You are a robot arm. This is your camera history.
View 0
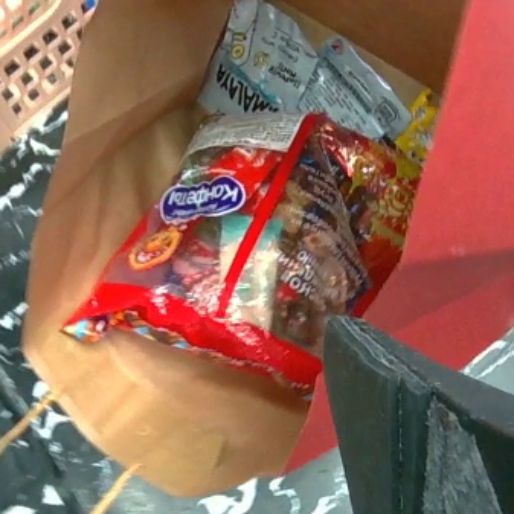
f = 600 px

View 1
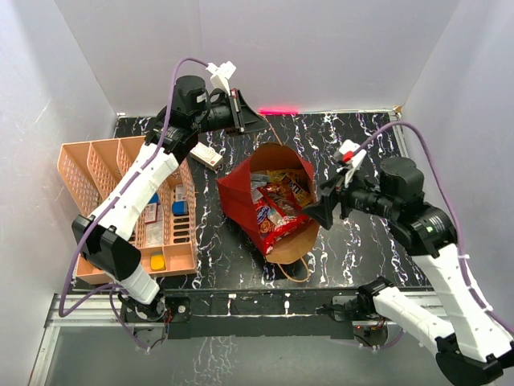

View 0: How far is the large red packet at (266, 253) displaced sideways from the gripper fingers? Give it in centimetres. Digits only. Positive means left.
-5.4
